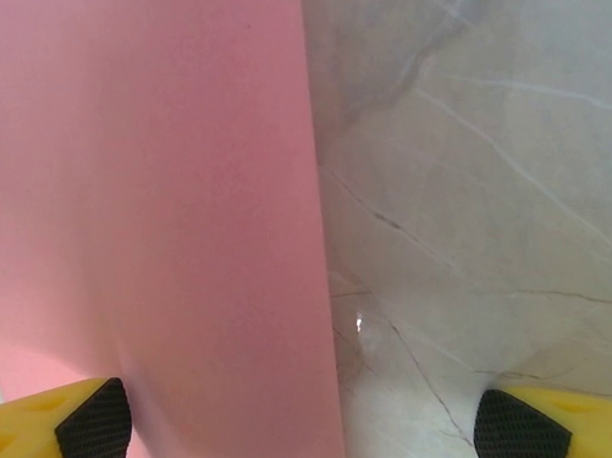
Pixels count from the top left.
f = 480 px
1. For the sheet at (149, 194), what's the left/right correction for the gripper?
0.026 m to the left
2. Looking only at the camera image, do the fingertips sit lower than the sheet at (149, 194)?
yes
